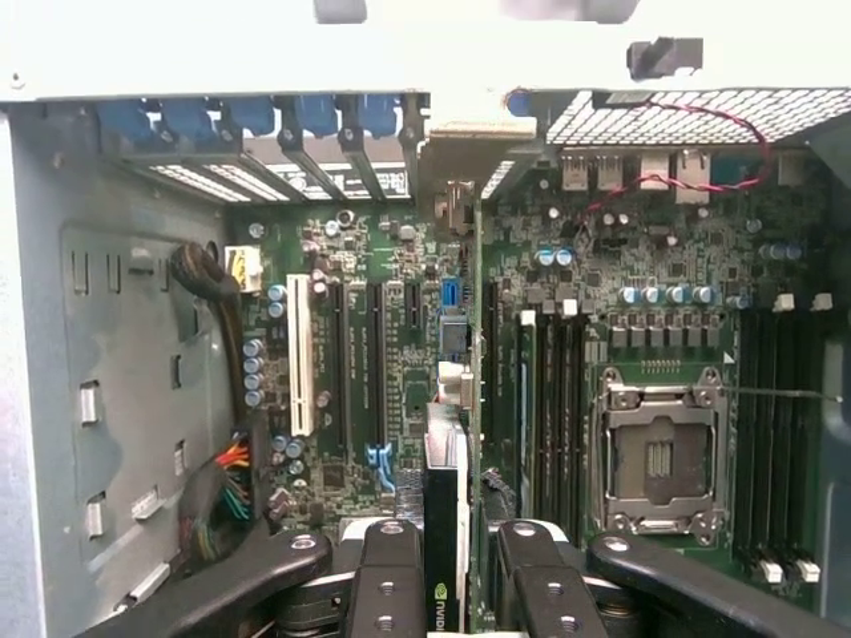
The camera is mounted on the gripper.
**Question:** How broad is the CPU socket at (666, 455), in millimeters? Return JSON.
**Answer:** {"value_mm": 72}

